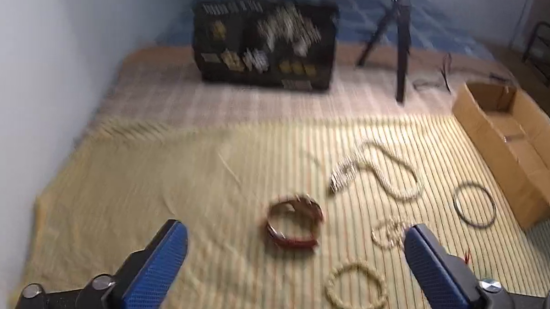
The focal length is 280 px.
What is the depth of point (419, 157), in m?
0.37
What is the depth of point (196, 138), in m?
0.37
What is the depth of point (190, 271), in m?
0.25
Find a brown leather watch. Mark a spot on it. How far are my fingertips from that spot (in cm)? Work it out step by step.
Where the fingertips would meet: pixel (292, 220), depth ≈ 13.1 cm
Brown leather watch: pixel (303, 205), depth ≈ 29.1 cm
Forward = object depth - fingertip depth = 29.1 - 13.1 = 16.0 cm
Right of the fingertips ≈ 1.1 cm
Down from the fingertips ≈ 2.7 cm
Straight-line distance = √(forward² + right² + down²) = √(16.0² + 1.1² + 2.7²) = 16.3 cm
